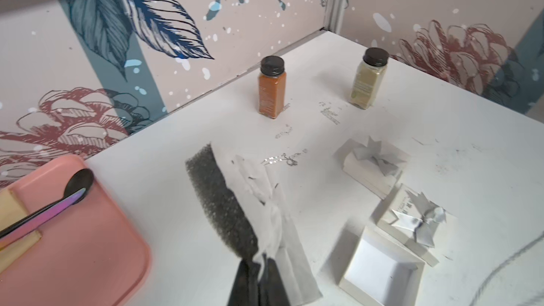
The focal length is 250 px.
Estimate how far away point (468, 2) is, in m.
0.536
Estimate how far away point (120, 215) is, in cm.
35.5
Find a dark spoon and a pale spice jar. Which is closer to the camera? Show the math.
Dark spoon: pixel (17, 225), depth: about 34.2 cm
Pale spice jar: pixel (367, 79), depth: about 47.0 cm
Compare the depths: 34.2 < 47.0
Closer: dark spoon
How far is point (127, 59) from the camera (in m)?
0.440
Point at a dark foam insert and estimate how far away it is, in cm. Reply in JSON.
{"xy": [221, 203], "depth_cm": 9.0}
